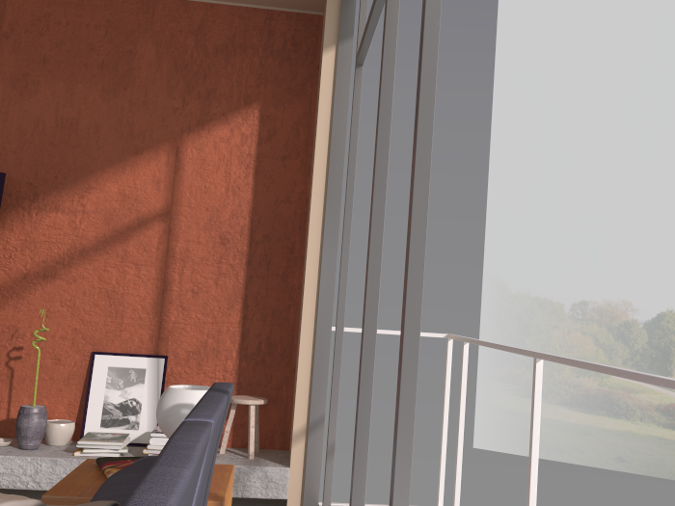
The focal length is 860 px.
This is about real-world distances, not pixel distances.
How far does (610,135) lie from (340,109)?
17.7 m

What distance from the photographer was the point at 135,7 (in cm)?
564

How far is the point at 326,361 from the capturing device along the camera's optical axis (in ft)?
16.4

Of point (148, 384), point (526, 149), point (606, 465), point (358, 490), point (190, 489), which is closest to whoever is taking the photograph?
point (190, 489)

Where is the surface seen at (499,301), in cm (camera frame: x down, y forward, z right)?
(129, 2265, 431)

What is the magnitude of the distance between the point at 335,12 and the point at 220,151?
3.93 ft

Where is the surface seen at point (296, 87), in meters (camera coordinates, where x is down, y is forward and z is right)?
(-1.10, 5.68, -0.27)

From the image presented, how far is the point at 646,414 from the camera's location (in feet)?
66.1

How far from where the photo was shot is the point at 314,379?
4981 millimetres

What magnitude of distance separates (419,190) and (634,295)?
20018 mm

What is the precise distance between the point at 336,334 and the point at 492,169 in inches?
776

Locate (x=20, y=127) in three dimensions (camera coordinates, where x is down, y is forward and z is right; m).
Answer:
(-0.80, 5.55, -2.00)

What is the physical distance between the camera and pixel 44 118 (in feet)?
18.3

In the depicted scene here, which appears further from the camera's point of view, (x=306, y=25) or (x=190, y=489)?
(x=306, y=25)

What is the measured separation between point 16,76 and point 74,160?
0.65 metres

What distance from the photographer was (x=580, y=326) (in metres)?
21.3

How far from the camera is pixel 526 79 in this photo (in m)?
22.7

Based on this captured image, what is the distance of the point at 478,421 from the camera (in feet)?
74.5

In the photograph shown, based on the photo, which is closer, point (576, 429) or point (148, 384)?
point (148, 384)

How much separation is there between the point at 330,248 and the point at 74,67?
2.09m

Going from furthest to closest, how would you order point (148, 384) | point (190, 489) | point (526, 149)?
point (526, 149), point (148, 384), point (190, 489)

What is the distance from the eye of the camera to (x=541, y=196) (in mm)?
22185
